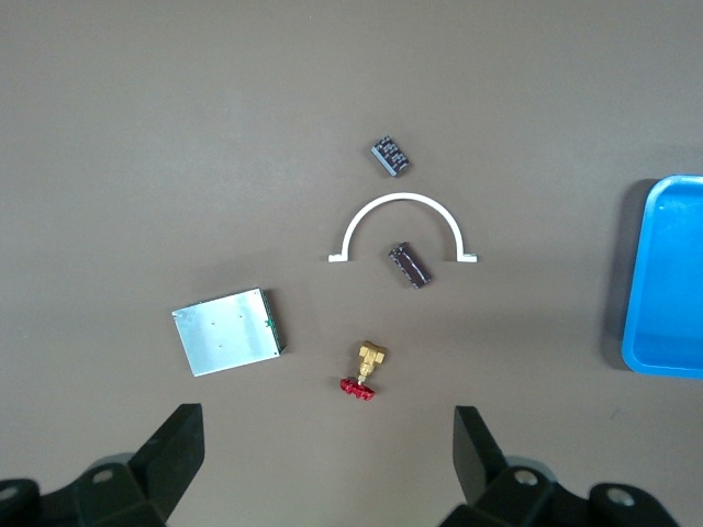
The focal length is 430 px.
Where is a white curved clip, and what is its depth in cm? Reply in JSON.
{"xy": [401, 197], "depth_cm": 56.3}
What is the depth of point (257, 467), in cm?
65.2
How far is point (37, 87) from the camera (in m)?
0.59
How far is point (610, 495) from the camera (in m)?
0.10
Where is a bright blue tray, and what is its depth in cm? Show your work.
Pixel: (662, 340)
Opposite edges: (662, 180), (662, 374)
Span in pixels = 374 - 180 = 194 px
Real span: about 25.6 cm
Distance from the camera = focal length * real span / span in pixels = 430 * 25.6 / 194 = 56.7 cm
